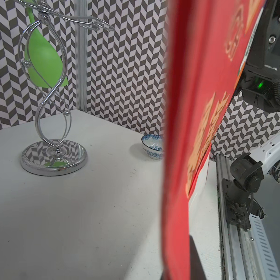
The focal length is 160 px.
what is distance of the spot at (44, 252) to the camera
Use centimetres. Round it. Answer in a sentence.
The depth of the spot at (44, 252) is 30 centimeters.
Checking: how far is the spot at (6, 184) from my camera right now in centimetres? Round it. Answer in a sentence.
From the look of it, the spot at (6, 184) is 41 centimeters from the camera.
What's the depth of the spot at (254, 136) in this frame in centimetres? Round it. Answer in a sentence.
The spot at (254, 136) lies at roughly 62 centimeters from the camera.
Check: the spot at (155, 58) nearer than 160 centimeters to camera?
Yes.
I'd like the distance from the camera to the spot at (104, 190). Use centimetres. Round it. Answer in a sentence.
From the look of it, the spot at (104, 190) is 43 centimeters from the camera.
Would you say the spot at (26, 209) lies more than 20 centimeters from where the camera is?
Yes.
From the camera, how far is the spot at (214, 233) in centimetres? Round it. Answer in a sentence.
Seen from the camera, the spot at (214, 233) lies at a depth of 35 centimeters.
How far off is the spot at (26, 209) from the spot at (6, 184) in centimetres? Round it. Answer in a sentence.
The vector from the spot at (6, 184) to the spot at (26, 209) has a length of 9 centimeters.
